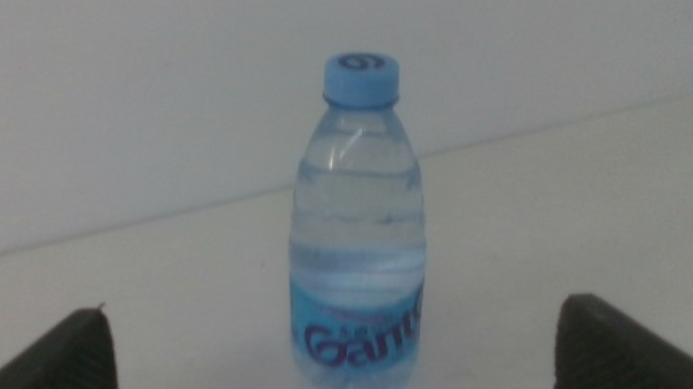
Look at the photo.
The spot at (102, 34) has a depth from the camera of 16.5 inches.
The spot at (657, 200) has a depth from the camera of 20.9 inches.
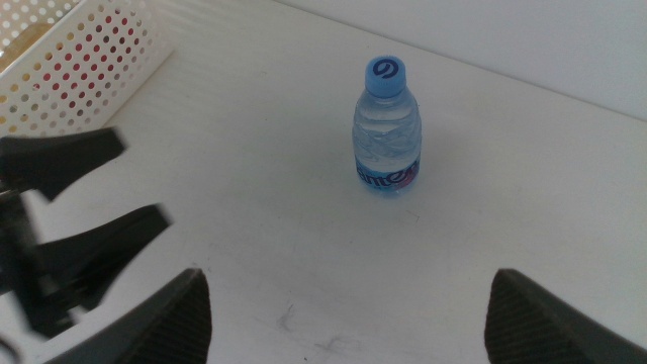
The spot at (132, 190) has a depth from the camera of 20.3 inches.
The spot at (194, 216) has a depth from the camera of 19.3 inches.
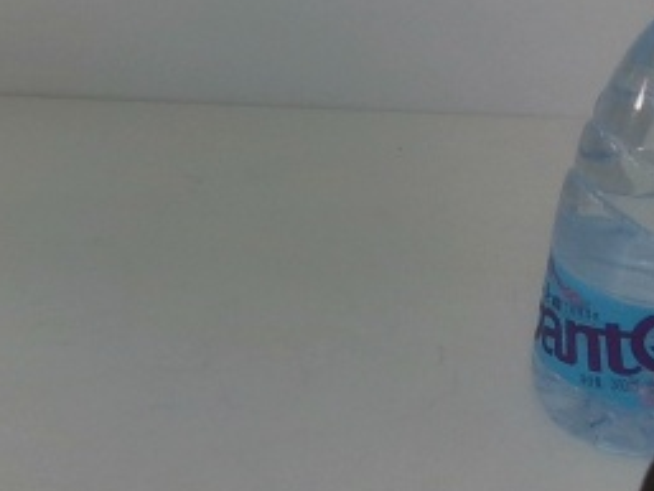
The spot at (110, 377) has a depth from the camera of 16.1 inches.
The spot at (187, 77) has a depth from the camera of 25.0 inches.
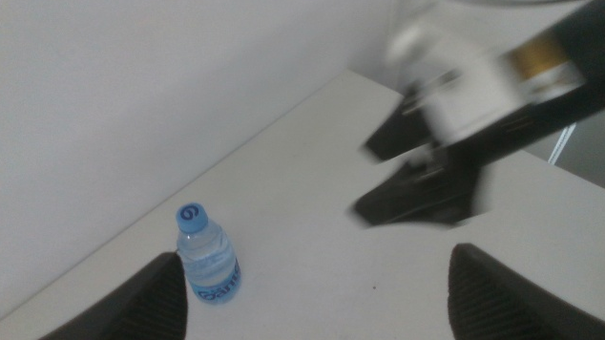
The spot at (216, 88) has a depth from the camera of 26.0 inches.
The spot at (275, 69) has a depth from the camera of 29.2 inches.
